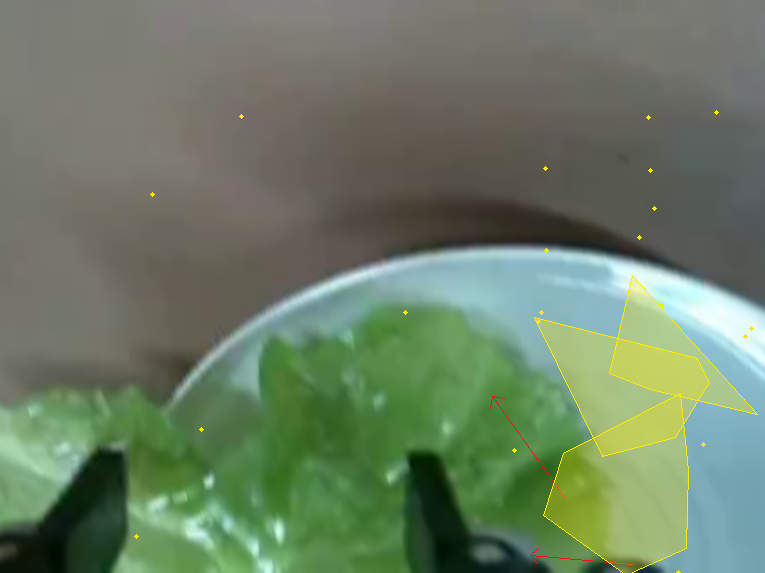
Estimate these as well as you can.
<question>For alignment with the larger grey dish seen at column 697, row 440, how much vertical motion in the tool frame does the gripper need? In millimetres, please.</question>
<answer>Up by 10 mm.</answer>
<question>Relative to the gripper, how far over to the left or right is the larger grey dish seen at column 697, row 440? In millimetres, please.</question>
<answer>Right by 93 mm.</answer>
